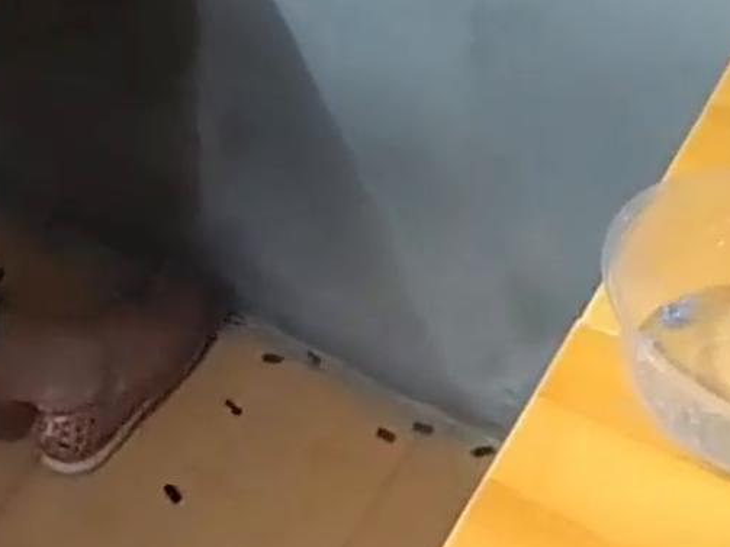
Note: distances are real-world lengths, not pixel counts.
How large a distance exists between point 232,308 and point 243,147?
207 millimetres

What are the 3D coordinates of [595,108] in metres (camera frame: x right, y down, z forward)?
(0.161, -0.115, 0.751)

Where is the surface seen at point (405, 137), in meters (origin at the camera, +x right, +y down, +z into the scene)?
(0.032, -0.106, 0.834)

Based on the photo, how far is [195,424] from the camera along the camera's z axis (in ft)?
3.303

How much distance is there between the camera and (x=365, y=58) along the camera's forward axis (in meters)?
0.806

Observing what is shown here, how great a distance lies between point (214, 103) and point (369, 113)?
0.522 ft

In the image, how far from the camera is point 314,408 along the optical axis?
1034mm

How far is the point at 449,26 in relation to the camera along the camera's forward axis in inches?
30.02

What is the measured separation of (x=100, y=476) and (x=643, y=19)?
23.47 inches

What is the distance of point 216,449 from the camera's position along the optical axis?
990 mm

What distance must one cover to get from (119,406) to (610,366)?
0.635 m

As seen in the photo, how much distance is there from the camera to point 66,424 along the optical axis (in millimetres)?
940

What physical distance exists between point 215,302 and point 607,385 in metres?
0.696

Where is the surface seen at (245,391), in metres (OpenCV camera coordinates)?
(-0.115, 0.113, 1.042)

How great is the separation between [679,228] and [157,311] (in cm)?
64.2

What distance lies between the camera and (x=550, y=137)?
30.49 inches

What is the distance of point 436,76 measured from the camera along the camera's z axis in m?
0.788

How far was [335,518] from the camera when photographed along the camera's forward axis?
94.3 cm
